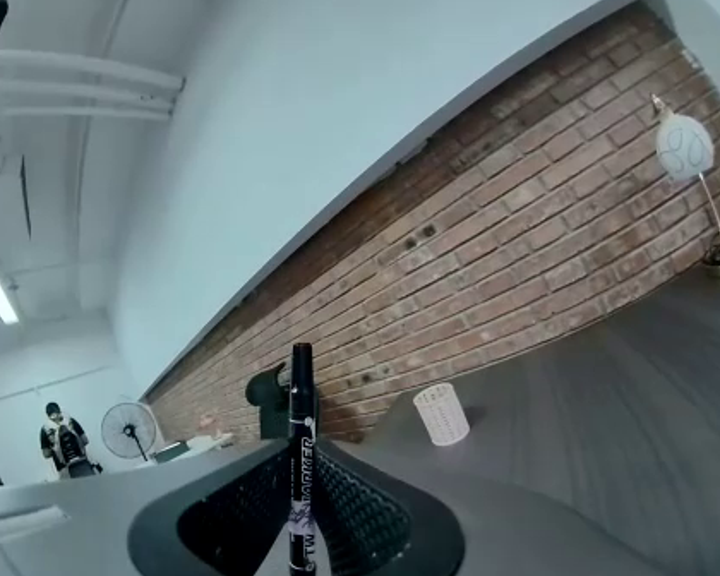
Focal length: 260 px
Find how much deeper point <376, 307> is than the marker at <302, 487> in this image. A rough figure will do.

Roughly 837 mm.

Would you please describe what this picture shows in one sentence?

A gripper holds a black marker upright above a grey table, with a white perforated cup nearby, a brick wall behind, and a fan and a person in the background.

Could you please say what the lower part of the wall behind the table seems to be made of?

It seems to be made of brick.

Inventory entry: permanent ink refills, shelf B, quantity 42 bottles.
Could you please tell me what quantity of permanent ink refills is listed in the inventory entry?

The entry lists 42 bottles.

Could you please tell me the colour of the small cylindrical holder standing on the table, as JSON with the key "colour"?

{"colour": "white"}

